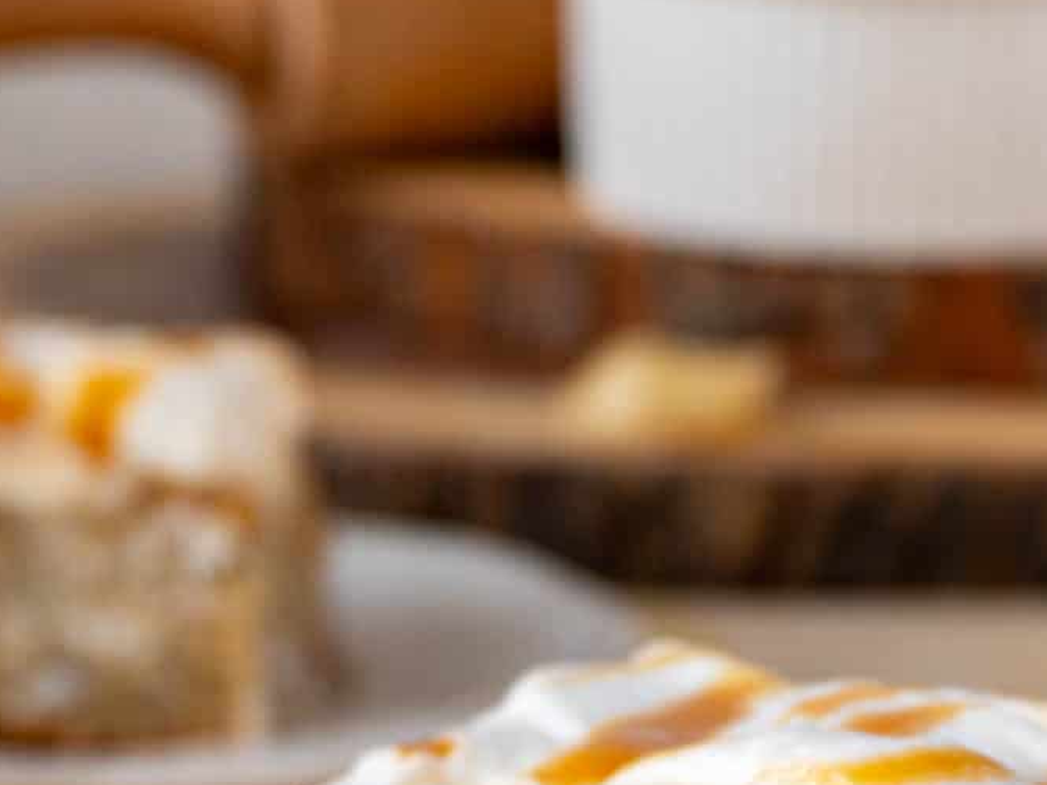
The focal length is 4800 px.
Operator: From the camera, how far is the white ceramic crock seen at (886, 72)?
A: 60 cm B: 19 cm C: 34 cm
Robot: A
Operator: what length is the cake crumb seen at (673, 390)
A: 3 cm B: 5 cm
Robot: A
